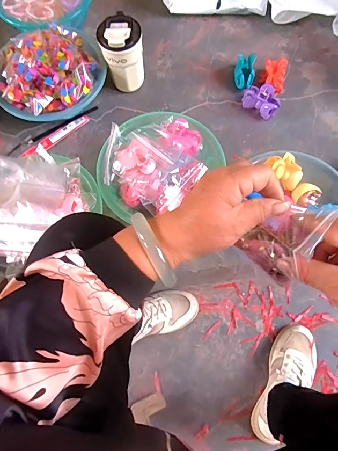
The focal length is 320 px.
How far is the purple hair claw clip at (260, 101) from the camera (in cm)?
69.8
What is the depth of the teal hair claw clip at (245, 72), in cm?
71.7
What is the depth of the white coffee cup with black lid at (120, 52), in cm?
68.3
